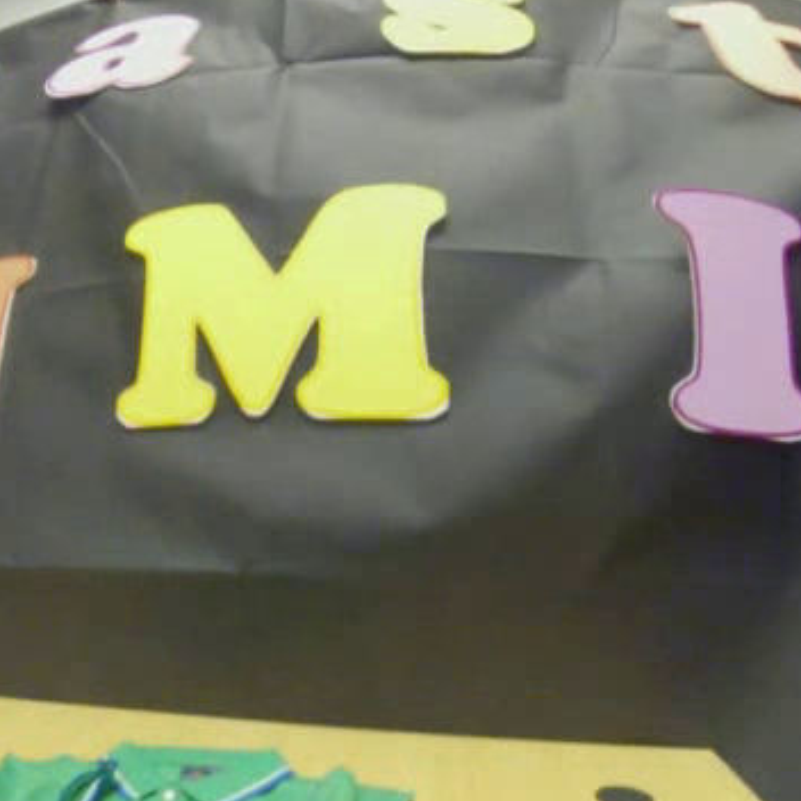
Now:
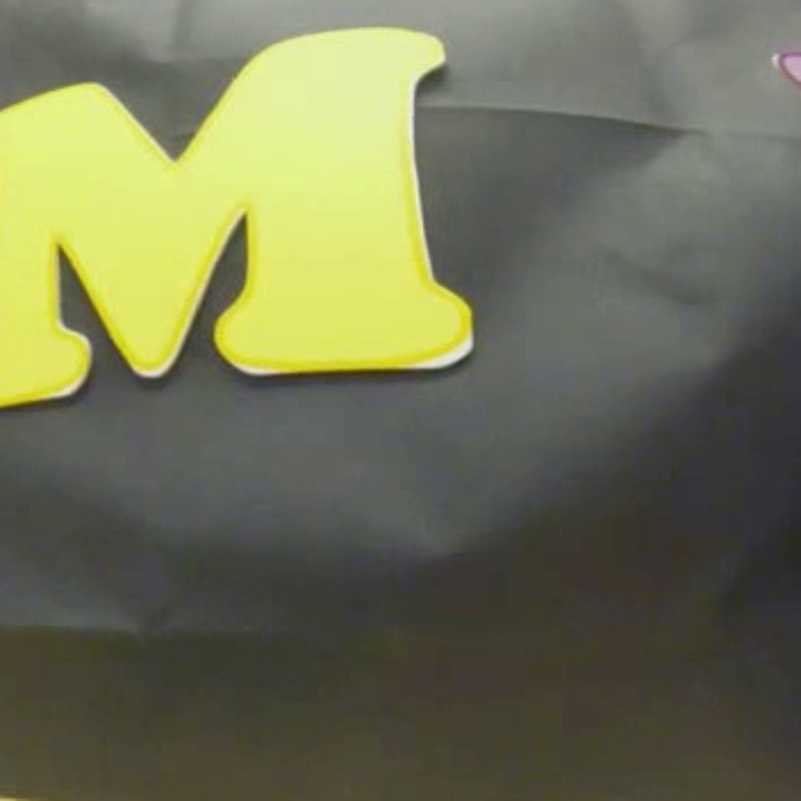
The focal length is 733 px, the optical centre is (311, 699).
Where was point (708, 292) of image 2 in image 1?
[589, 370]
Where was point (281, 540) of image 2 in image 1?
[328, 519]
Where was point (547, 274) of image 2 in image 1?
[495, 359]
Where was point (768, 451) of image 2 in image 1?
[631, 466]
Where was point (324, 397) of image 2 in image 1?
[360, 432]
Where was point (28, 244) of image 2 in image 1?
[175, 320]
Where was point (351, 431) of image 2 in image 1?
[374, 454]
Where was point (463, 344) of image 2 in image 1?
[443, 405]
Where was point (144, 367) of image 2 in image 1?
[250, 410]
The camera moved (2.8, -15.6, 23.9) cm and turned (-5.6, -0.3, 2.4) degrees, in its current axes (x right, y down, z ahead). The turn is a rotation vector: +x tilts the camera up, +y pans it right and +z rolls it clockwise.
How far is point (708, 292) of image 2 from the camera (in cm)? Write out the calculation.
In image 1: (589, 370)
Lens distortion: too large to triangulate
Depth ≈ 30.3 cm
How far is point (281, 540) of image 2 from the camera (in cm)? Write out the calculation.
In image 1: (328, 519)
Lens distortion: too large to triangulate
Depth ≈ 41.6 cm
